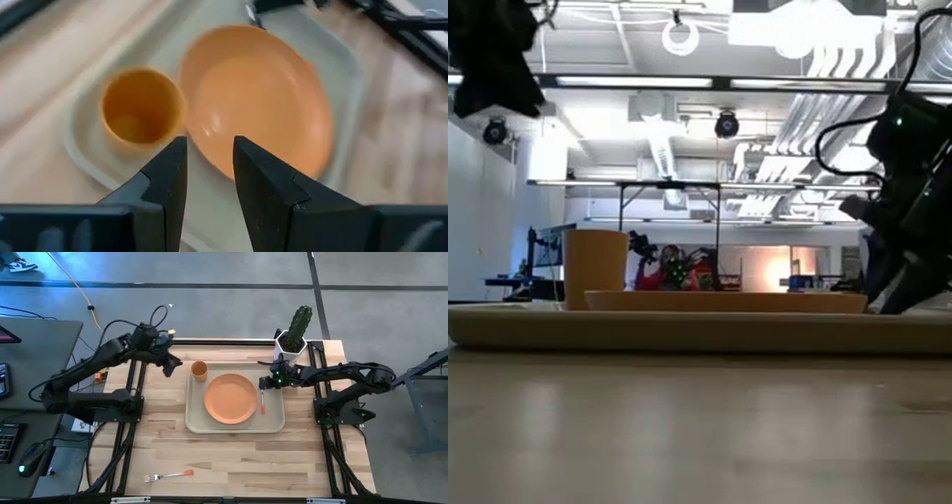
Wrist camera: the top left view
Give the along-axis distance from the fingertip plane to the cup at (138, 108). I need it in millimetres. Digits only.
204
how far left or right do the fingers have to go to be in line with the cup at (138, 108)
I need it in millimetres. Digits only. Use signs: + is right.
-71
